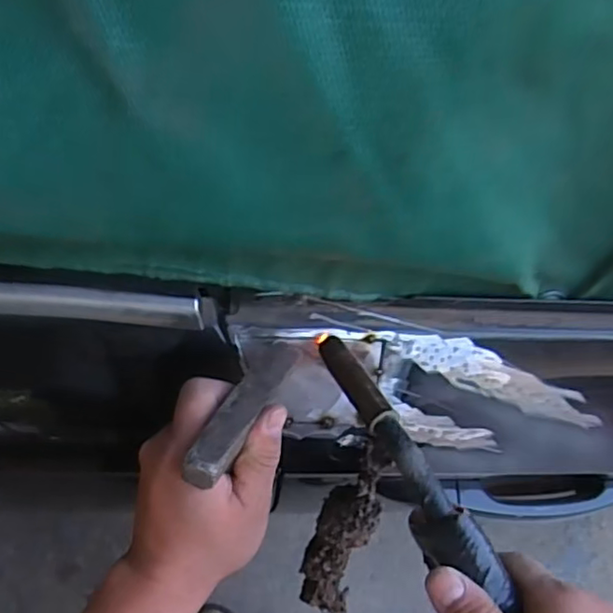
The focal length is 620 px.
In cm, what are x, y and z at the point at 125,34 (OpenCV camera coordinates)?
(-6.5, -9.1, 23.4)

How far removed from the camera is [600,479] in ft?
1.748

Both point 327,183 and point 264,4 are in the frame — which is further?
point 327,183

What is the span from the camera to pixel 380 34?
24.8 centimetres

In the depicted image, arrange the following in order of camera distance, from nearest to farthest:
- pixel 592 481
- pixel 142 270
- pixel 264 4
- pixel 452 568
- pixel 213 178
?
pixel 264 4 < pixel 213 178 < pixel 452 568 < pixel 142 270 < pixel 592 481

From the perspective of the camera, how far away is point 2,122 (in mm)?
242

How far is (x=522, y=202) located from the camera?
342mm

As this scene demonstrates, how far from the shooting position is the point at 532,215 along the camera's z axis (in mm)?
355

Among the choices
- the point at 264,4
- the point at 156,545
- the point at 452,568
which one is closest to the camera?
the point at 264,4

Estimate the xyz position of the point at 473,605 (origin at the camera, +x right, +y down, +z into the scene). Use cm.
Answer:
(7.8, 14.0, 27.6)

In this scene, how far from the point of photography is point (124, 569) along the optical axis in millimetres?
327

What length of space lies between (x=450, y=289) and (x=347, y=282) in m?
0.067

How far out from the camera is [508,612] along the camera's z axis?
0.933 feet

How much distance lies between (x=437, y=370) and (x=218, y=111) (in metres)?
0.238

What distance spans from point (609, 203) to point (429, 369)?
13.2 centimetres

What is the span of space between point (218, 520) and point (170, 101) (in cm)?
20.1

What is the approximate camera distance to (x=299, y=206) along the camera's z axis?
0.282m

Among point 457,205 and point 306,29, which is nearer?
point 306,29

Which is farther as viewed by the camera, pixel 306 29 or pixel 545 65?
pixel 545 65

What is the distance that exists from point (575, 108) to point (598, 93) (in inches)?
0.42

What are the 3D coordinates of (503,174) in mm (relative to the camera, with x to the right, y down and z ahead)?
(88, -56, 318)

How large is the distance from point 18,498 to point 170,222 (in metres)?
1.090

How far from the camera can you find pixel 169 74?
0.241 m
